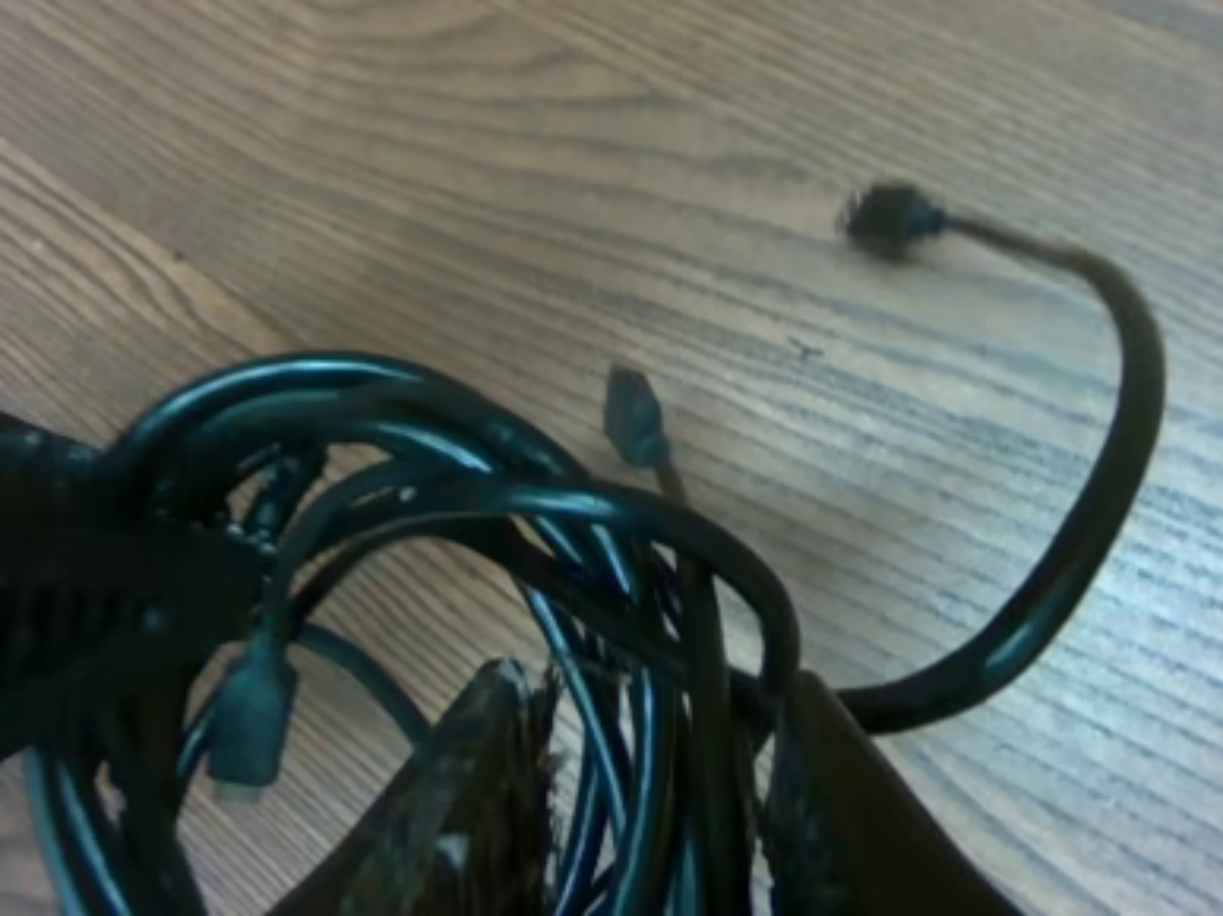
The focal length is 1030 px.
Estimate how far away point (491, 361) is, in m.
0.303
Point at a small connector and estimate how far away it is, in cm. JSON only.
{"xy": [895, 219], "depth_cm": 28.8}
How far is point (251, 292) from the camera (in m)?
0.327
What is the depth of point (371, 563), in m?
0.296
